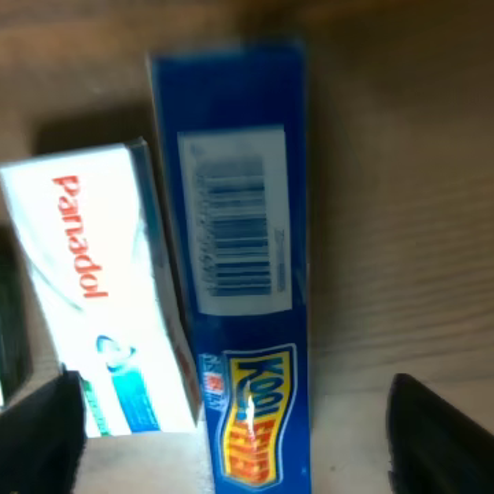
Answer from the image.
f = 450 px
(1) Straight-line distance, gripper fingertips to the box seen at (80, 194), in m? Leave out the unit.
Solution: 0.098
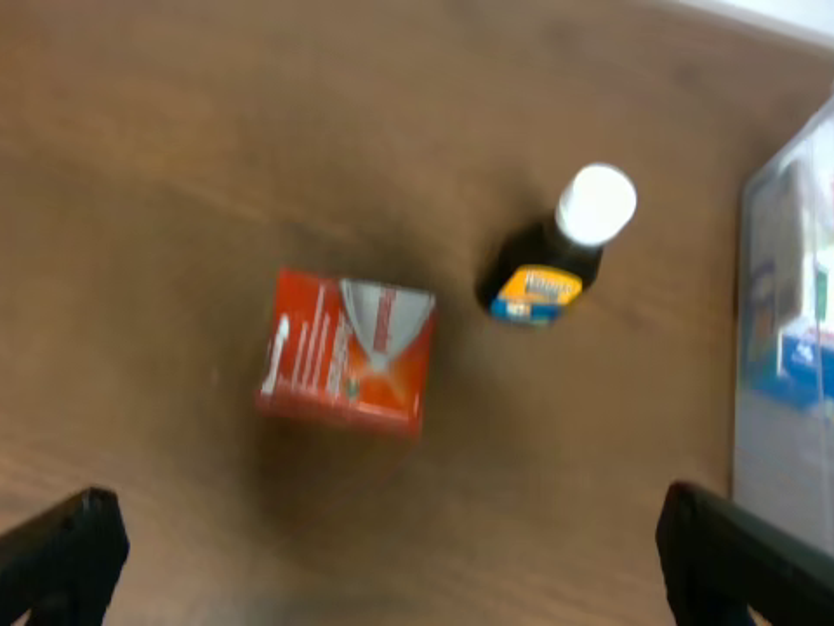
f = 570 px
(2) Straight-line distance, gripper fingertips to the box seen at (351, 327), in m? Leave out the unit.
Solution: 0.192
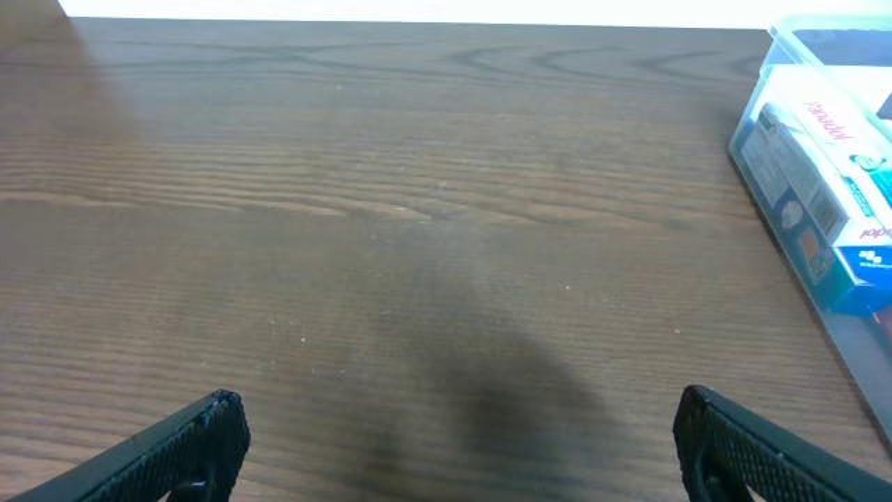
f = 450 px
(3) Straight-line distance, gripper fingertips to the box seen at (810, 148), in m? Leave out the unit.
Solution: 0.302
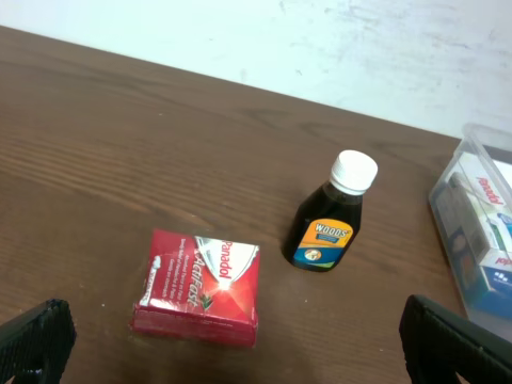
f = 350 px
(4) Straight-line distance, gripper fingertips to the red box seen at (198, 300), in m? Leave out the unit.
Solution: 0.144
